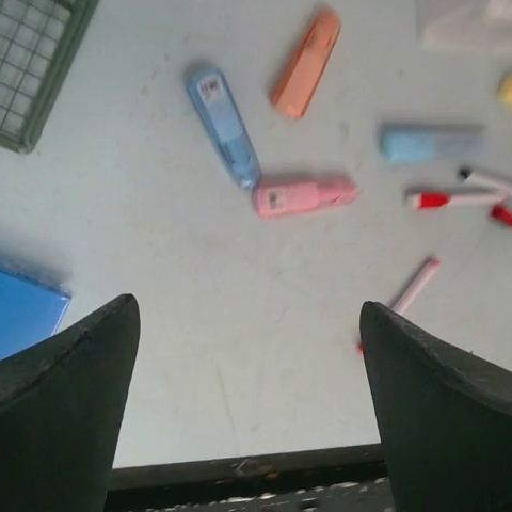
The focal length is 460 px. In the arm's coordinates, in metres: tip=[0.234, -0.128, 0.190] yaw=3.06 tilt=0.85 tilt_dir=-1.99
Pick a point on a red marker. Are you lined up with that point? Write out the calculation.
Red marker: pixel (430, 200)
Going straight down, the gripper lands at: (156, 259)
Offset right in the image: about 0.228 m
Offset up in the image: about 0.043 m
Image right, in the arm's axes = (cos(yaw), sin(yaw)) = (cos(3.06), sin(3.06)) = (-0.997, 0.082)
Image up, in the arm's axes = (-sin(yaw), cos(yaw)) = (-0.082, -0.997)
Move = offset right * image right + offset up * image up = 0.228 * (-0.997, 0.082) + 0.043 * (-0.082, -0.997) = (-0.231, -0.024) m
Target = tip + move = (0.234, -0.128) + (-0.231, -0.024) = (0.003, -0.152) m
Distance to move = sqrt((-0.231)^2 + (-0.024)^2) = 0.232 m
Lined up (within 0.02 m)? 0.232 >= 0.02, so no
